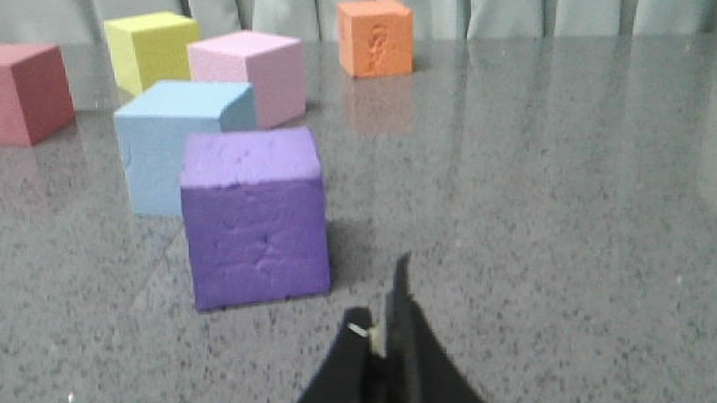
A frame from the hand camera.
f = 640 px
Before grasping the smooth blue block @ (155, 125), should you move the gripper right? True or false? False
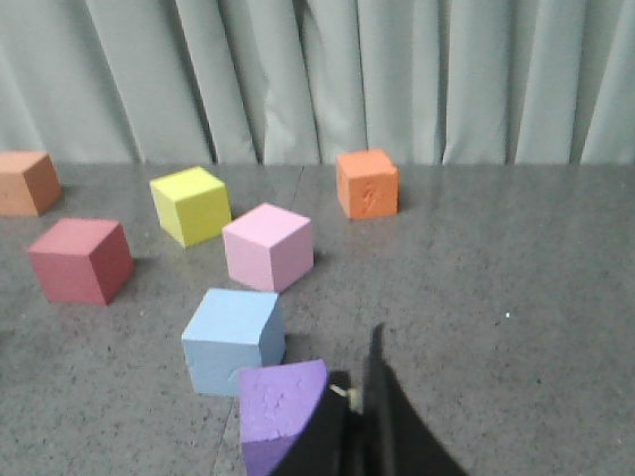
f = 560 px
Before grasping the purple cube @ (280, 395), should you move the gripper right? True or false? False
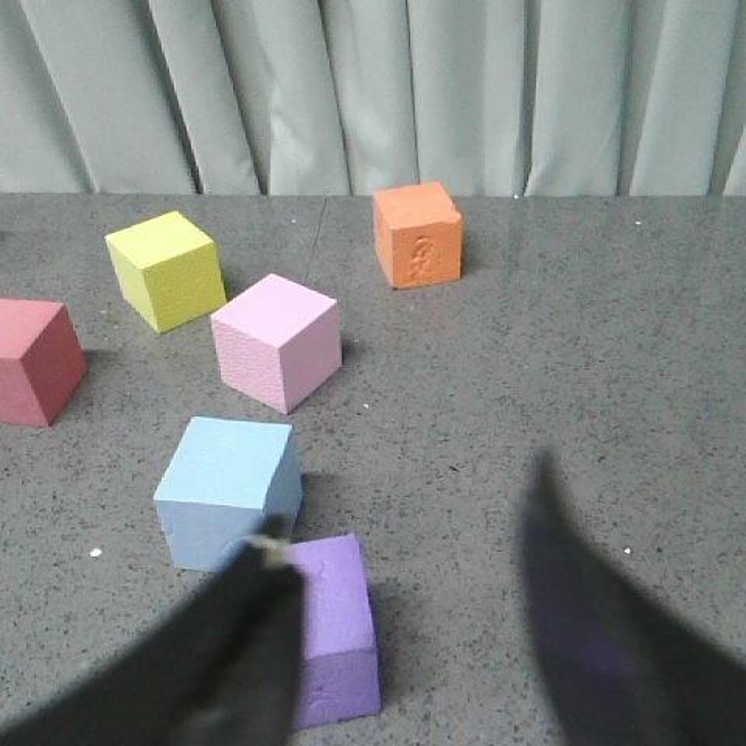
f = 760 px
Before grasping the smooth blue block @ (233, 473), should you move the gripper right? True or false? False
